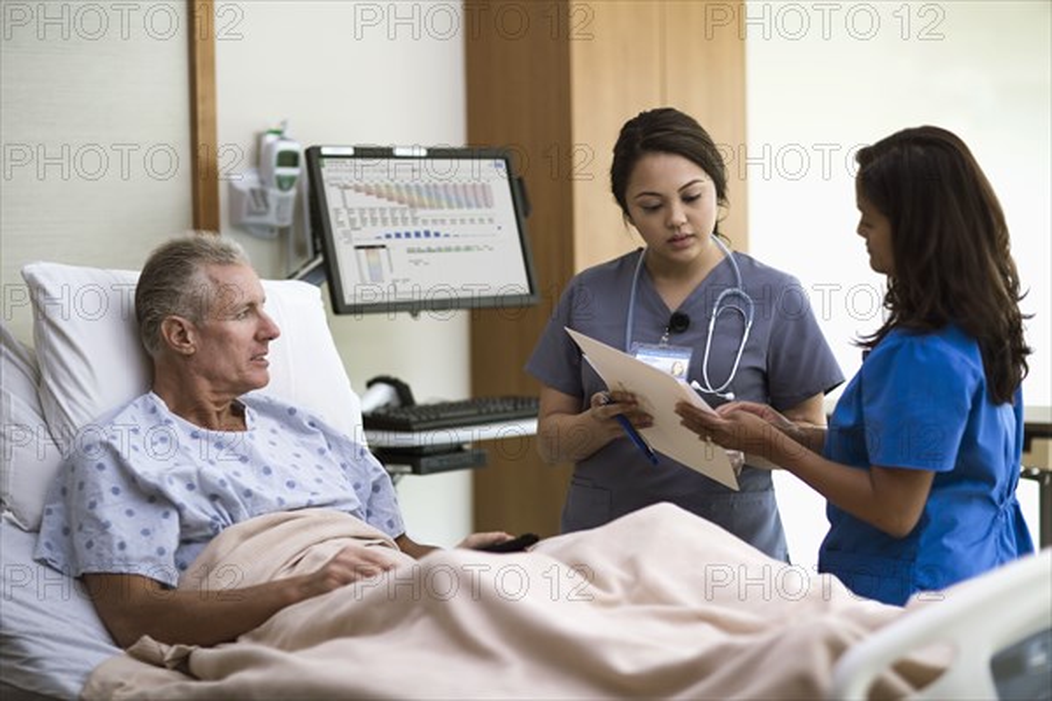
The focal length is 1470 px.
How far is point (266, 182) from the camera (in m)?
3.619
